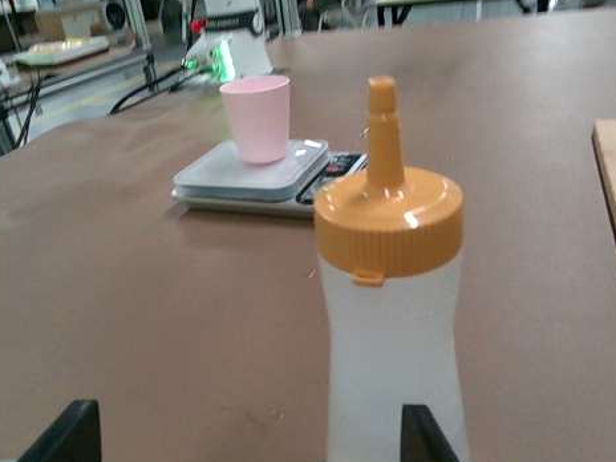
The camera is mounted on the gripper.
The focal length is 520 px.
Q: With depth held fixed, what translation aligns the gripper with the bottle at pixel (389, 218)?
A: 4.3 cm right and 6.2 cm up
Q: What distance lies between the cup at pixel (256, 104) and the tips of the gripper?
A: 41.0 cm
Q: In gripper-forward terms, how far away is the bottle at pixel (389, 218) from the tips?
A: 0.8 cm
